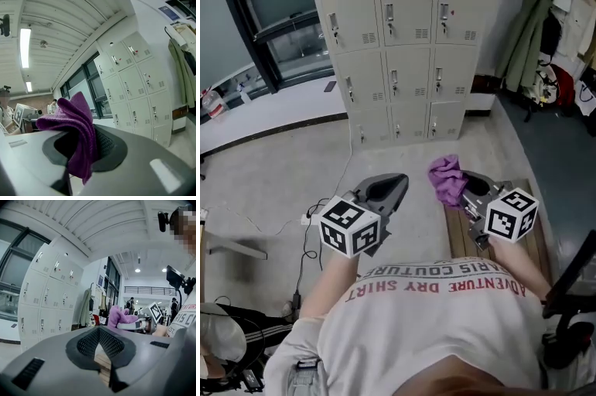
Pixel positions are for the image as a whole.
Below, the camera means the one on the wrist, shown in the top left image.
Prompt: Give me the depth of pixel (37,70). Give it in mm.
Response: 1742 mm

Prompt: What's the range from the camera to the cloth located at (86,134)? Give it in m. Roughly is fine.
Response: 0.08 m

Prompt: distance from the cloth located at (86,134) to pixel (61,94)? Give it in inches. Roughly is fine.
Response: 183 in

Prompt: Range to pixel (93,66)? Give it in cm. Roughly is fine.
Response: 224 cm

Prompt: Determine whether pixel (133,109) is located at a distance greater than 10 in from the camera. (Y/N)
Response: Y

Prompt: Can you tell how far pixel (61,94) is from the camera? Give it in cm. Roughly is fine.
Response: 395 cm

